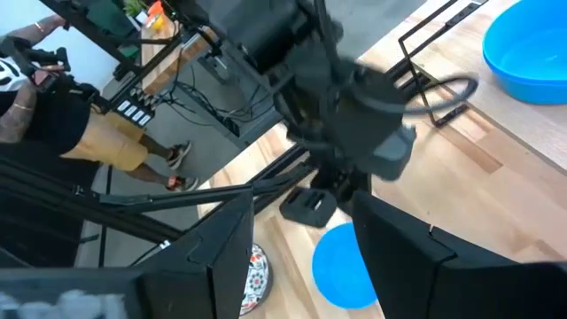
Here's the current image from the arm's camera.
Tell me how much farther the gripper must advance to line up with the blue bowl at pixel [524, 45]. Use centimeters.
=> 22.5 centimeters.
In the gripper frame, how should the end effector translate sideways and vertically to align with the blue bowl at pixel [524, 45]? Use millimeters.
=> Right: 241 millimeters, up: 62 millimeters.
